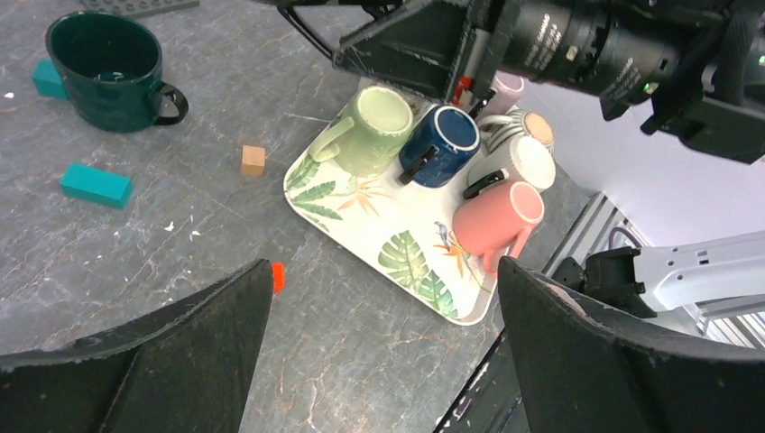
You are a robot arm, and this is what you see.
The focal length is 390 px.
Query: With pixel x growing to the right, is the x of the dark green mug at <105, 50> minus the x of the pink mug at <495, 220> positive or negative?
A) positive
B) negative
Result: B)
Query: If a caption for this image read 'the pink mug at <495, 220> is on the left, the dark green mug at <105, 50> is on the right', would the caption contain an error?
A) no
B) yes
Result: B)
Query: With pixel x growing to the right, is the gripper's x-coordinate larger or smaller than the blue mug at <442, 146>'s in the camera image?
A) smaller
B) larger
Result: A)
